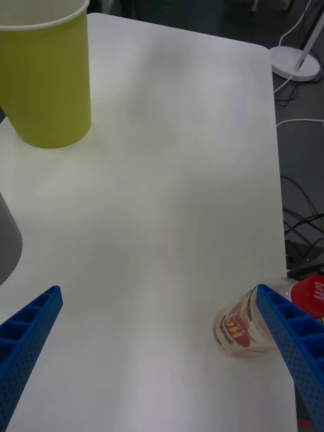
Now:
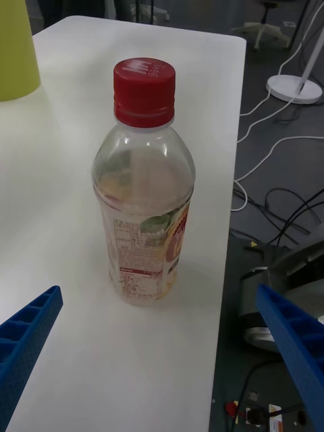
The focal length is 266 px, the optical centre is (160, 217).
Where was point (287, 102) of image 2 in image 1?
[285, 79]
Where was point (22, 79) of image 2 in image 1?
[82, 124]
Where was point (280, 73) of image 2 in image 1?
[280, 44]
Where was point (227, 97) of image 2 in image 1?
[265, 133]
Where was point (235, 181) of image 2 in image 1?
hidden
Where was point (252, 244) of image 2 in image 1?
hidden
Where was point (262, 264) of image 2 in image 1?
hidden
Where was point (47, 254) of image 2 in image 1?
[159, 316]
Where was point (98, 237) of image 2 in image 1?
[193, 297]
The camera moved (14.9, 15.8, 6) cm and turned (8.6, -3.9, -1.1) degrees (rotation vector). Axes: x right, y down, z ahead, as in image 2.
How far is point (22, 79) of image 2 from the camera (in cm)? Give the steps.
Same point in image 1: (82, 124)
Lens distortion: small
Corrected for the turn = (82, 124) rotated by (-8.6, 3.9, 1.1) degrees = (105, 167)
Shift in y = 167 - 79 = 88 px
Pixels from centre = 167 - 217 = -50 px
Depth = (focal length * move down - pixels from centre * move ahead) / shift = (266 * 15.8 - (-50) * 6) / 88 = (4202.8 - (-300)) / 88 = 4502.8 / 88 = 51.2 cm
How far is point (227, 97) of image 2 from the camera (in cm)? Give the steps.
Same point in image 1: (265, 133)
Lens distortion: small
Corrected for the turn = (265, 133) rotated by (-8.6, 3.9, 1.1) degrees = (284, 176)
Shift in y = 176 - 97 = 79 px
Pixels from centre = 176 - 217 = -41 px
Depth = (focal length * move down - pixels from centre * move ahead) / shift = (266 * 15.8 - (-41) * 6) / 79 = (4202.8 - (-246)) / 79 = 4448.8 / 79 = 56.3 cm
